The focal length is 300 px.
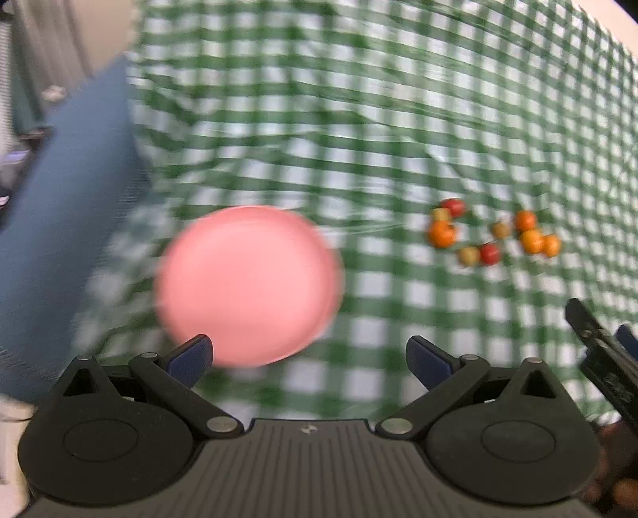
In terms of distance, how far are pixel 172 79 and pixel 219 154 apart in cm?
16.6

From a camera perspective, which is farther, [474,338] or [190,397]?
[474,338]

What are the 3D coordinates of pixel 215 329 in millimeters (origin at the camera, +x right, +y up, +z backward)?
(-110, -75, -296)

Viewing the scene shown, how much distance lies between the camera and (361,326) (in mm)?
318

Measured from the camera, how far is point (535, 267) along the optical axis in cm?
38.0

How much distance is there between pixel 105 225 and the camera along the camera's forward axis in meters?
0.298

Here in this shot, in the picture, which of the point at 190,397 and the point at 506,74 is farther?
the point at 506,74

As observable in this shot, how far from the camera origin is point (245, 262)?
0.342m

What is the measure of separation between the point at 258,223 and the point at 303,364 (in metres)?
0.179

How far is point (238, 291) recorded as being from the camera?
32.3cm

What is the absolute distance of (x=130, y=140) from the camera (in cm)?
31.8

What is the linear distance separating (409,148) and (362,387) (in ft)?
1.242

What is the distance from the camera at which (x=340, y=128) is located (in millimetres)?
477

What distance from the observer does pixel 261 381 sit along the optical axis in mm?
278

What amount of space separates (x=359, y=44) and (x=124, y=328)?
57.3 centimetres

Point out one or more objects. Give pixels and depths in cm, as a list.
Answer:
- pink plate (249, 285): 32.8 cm
- green checked cloth (359, 139): 47.2 cm

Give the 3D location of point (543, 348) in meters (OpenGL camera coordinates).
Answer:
(0.310, -0.120, -0.307)

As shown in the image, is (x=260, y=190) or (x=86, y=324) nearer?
(x=86, y=324)
